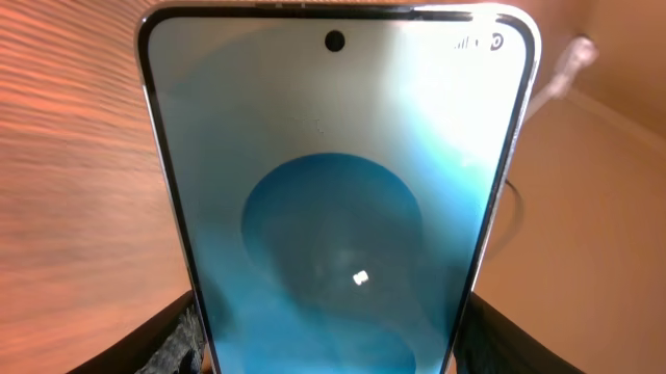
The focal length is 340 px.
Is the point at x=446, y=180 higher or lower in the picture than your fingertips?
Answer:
higher
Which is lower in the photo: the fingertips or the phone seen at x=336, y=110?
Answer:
the fingertips
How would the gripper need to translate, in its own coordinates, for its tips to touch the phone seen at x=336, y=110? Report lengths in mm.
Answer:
right: 2, up: 57, back: 8
